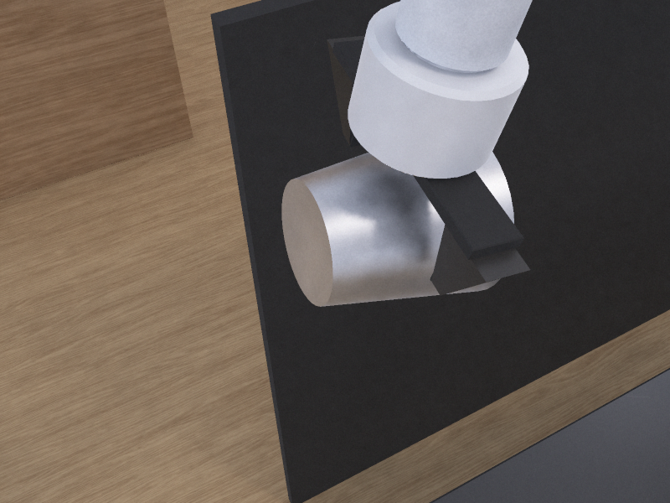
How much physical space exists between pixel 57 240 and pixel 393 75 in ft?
5.747

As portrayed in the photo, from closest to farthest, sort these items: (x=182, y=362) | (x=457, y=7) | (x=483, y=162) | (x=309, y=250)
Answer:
(x=457, y=7)
(x=483, y=162)
(x=309, y=250)
(x=182, y=362)

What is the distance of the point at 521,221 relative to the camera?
3.156 feet

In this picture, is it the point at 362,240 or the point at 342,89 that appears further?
the point at 342,89

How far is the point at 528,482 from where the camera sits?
0.612 meters

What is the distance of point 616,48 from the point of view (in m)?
0.777

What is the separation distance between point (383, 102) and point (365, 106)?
0.037 feet

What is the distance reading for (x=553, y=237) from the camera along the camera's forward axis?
104.9 centimetres

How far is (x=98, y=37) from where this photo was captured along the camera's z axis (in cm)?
169.6

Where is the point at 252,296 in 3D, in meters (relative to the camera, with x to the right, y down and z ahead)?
(-0.208, 0.113, 1.681)

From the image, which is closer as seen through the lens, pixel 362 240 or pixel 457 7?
pixel 457 7

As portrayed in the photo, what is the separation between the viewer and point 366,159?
304mm

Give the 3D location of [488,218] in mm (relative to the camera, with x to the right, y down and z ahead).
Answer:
(58, -12, 250)

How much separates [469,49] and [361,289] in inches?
4.57

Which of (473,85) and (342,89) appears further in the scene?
(342,89)

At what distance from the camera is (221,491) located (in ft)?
4.486

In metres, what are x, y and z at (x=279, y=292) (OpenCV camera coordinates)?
(-0.067, 0.050, 0.796)

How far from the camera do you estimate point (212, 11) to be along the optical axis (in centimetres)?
252.9

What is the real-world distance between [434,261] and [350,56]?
100 millimetres

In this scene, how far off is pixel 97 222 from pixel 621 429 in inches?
60.63

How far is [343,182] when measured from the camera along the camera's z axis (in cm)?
29.1

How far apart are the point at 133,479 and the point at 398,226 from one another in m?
1.280

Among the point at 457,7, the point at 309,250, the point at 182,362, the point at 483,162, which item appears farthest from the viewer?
the point at 182,362
